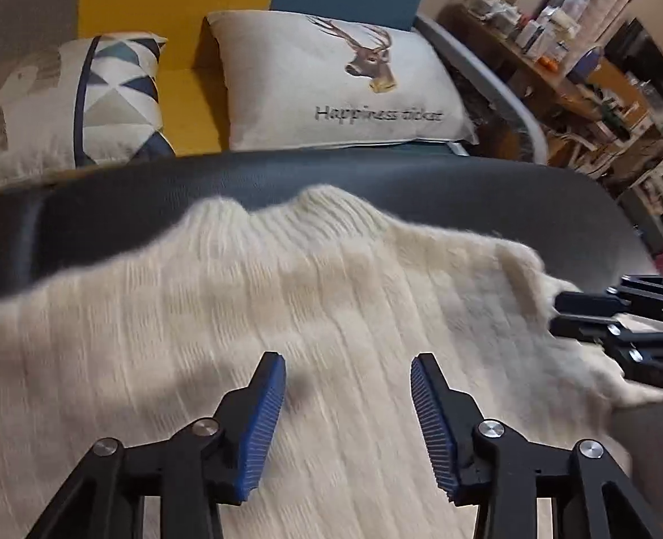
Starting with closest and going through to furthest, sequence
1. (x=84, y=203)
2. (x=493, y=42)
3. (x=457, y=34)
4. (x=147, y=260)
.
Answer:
1. (x=147, y=260)
2. (x=84, y=203)
3. (x=493, y=42)
4. (x=457, y=34)

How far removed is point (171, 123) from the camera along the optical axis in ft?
1.601

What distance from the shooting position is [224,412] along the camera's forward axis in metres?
0.089

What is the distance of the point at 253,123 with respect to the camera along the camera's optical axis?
48.5 centimetres

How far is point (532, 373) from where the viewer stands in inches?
8.82

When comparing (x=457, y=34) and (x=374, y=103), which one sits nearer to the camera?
(x=374, y=103)

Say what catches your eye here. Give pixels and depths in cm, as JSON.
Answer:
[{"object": "cluttered desk", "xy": [547, 41], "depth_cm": 81.2}, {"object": "cream knitted sweater", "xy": [348, 301], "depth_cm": 19.8}, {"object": "deer", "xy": [374, 67], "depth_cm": 54.8}, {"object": "dark round table", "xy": [235, 188], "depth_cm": 23.8}]

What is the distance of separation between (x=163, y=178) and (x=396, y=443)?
226mm

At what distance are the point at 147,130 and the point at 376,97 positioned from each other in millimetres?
380

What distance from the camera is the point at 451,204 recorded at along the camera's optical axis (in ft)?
1.031

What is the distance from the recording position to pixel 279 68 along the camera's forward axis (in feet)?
1.589

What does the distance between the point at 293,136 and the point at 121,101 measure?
0.882 feet

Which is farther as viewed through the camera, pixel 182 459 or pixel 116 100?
pixel 116 100

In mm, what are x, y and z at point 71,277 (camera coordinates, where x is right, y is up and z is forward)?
(-135, -4, 144)

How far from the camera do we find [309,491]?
14.0 centimetres

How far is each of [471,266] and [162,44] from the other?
2.113 ft

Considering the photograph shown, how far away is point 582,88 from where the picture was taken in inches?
45.62

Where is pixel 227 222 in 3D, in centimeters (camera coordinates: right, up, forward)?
(-5.9, 2.6, 19.0)
